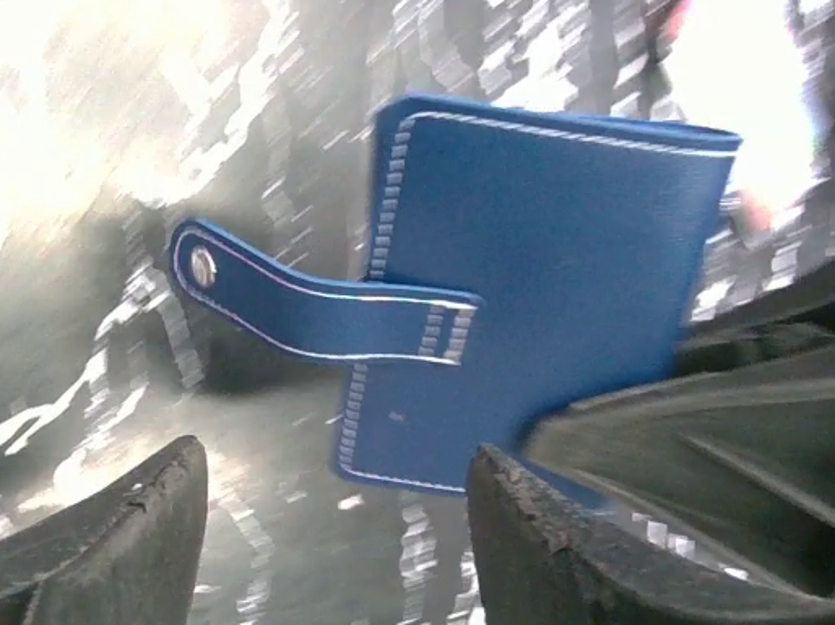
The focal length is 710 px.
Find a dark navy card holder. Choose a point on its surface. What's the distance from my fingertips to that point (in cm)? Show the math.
Where the fingertips would meet: at (333, 457), depth ≈ 14.9 cm
Dark navy card holder: at (512, 314), depth ≈ 16.1 cm
Ahead = object depth − fingertip depth = 16.1 − 14.9 = 1.2 cm
Right of the fingertips ≈ 4.1 cm
Down from the fingertips ≈ -3.1 cm
Straight-line distance = √(ahead² + right² + down²) = √(1.2² + 4.1² + (-3.1)²) = 5.3 cm
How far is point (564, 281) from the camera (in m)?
0.156
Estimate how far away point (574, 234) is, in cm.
15.0
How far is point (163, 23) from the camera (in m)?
0.213
